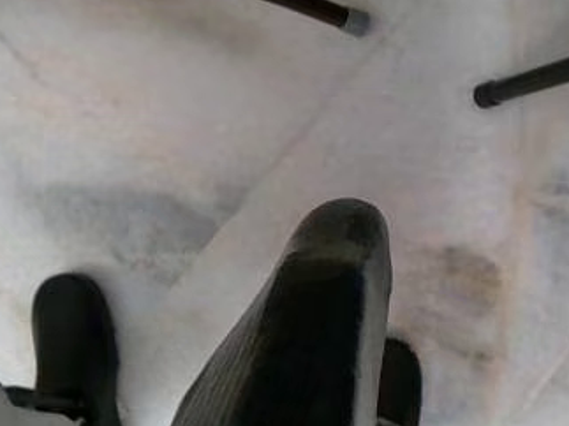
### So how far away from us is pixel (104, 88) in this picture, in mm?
709 mm

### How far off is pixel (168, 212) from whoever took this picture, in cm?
69.1 cm

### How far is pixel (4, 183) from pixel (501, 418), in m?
0.515 m

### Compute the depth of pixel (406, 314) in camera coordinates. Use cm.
65.0 cm

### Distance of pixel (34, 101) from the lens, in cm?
72.1 cm

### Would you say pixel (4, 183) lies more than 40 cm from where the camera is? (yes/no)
yes

